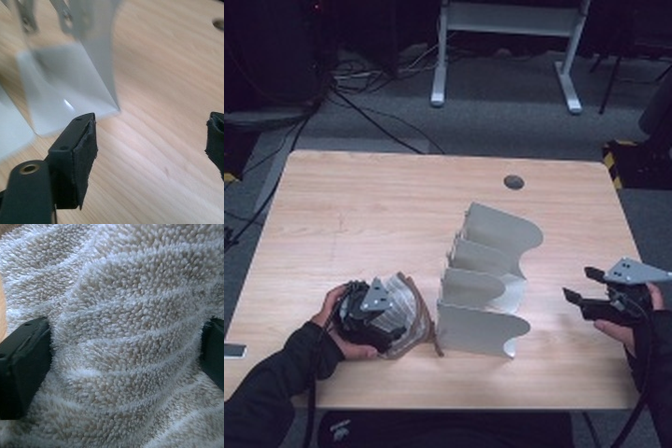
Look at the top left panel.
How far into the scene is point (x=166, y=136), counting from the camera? The depth is 7.7 inches.
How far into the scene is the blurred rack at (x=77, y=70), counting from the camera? The depth is 9.9 inches.
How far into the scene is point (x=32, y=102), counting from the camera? The depth is 8.7 inches.
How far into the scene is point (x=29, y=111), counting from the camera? The depth is 8.4 inches.
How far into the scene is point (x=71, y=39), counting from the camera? The depth is 11.4 inches.
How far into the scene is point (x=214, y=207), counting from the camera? The depth is 6.2 inches.
